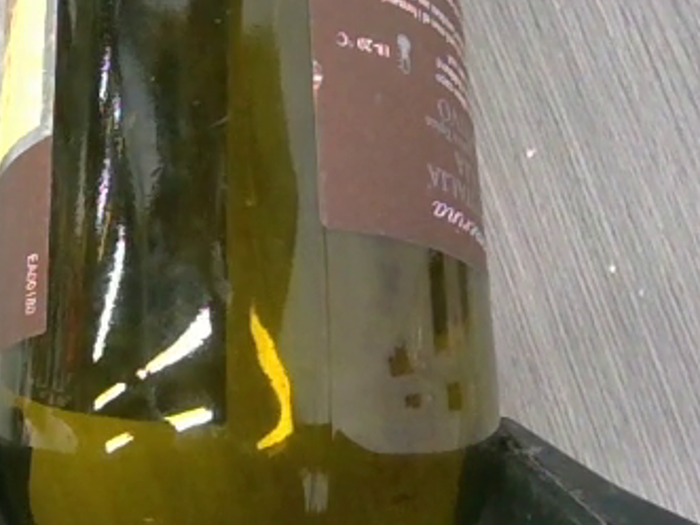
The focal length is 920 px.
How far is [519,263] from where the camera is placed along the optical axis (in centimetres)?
29.9

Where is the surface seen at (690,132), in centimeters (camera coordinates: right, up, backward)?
(10.8, 4.1, -30.8)

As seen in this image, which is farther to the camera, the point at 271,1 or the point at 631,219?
the point at 631,219

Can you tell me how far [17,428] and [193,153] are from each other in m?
0.040

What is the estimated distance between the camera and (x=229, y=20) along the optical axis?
0.375ft

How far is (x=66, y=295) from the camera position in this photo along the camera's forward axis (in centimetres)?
10.8

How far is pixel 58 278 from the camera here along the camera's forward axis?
10.9 centimetres

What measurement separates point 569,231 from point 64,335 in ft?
0.726

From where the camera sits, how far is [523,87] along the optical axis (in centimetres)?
30.7

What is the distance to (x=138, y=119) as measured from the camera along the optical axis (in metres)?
0.111

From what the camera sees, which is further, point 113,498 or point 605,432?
point 605,432

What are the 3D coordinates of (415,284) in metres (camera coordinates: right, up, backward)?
(0.008, -0.003, -0.114)

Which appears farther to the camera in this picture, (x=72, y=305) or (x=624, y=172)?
(x=624, y=172)

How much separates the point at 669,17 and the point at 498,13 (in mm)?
55

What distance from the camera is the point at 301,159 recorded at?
0.362 ft

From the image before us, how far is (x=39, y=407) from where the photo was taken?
106 mm

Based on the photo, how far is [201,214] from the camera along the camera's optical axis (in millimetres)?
107

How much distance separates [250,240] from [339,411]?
0.88 inches

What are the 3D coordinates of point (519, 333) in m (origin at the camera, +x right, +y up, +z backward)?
(0.053, -0.023, -0.296)

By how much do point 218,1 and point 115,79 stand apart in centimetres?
1.6
